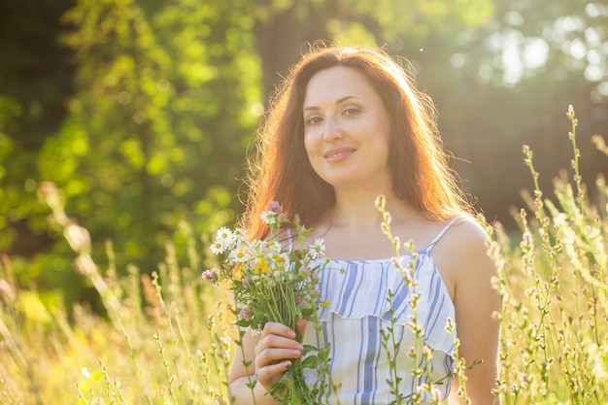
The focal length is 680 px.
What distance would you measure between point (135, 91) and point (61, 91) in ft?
16.1

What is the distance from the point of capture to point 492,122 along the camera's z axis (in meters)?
20.0

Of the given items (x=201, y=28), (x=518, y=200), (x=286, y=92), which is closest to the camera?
(x=286, y=92)

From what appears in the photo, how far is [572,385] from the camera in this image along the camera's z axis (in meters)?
1.75

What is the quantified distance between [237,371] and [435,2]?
860 cm

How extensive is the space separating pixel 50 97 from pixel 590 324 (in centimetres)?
1607

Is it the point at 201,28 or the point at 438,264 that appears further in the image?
the point at 201,28

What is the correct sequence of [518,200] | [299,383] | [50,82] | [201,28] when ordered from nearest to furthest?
[299,383], [201,28], [50,82], [518,200]

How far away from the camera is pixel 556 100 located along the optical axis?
19938 mm

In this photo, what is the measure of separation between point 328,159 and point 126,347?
2083 mm

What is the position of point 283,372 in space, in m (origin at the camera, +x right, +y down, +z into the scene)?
(-0.06, 0.48, 1.93)

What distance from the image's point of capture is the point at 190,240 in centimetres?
332

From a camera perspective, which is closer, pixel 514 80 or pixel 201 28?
pixel 201 28

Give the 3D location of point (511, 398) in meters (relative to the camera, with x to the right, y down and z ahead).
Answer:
(0.77, 0.73, 2.53)

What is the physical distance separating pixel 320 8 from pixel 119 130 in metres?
4.96

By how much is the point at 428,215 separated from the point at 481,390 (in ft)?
2.04

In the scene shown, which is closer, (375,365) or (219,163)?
(375,365)

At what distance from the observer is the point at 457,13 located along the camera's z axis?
1070 cm

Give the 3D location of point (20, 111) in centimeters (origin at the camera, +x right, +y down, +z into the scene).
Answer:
(-622, -200, 1500)

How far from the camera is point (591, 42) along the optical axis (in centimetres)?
2028

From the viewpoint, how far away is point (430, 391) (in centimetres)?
123

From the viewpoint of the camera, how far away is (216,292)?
3.69 metres

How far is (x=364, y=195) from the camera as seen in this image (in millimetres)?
2496
